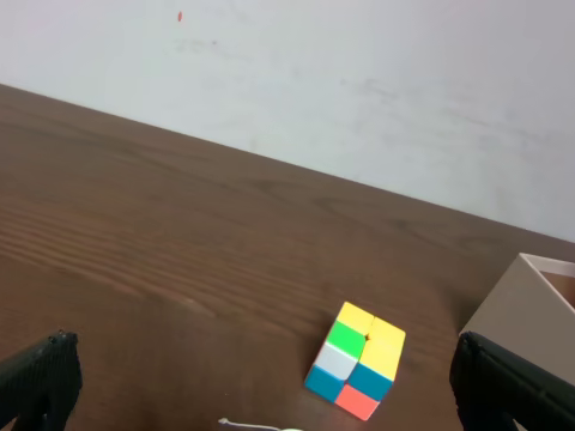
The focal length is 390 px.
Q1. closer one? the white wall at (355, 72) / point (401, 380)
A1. Point (401, 380).

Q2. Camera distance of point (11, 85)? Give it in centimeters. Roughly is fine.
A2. 60 centimeters.

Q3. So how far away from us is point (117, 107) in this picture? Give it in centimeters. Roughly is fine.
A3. 60 centimeters.

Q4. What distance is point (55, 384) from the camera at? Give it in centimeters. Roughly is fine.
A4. 8 centimeters.

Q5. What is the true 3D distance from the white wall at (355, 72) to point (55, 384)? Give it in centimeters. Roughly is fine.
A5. 54 centimeters.

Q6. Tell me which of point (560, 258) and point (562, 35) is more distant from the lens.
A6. Point (560, 258).

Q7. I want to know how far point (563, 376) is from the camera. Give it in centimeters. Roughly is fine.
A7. 26 centimeters.

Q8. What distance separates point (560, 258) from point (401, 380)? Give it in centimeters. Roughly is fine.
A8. 43 centimeters.

